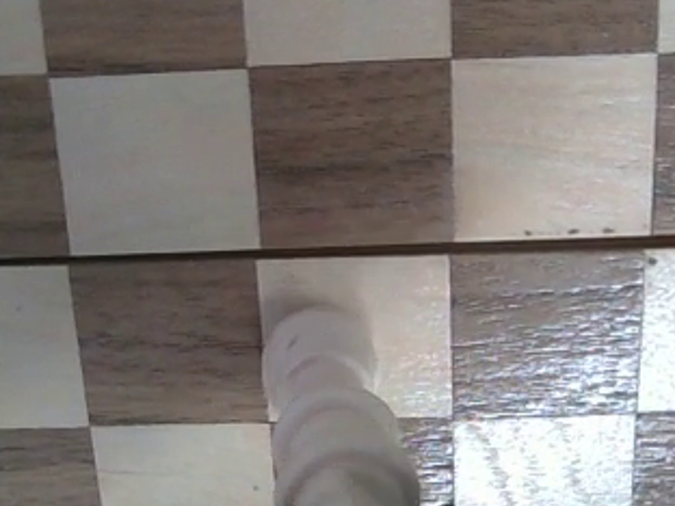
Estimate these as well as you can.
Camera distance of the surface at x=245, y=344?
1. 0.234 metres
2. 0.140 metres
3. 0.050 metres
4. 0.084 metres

2

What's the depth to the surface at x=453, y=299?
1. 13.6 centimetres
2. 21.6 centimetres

1

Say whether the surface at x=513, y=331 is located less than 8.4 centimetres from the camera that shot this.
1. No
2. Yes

1

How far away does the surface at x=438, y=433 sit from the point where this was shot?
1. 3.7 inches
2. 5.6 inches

2

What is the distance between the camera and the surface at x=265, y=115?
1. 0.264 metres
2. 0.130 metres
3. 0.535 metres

2

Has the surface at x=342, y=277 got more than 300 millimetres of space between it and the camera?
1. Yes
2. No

2

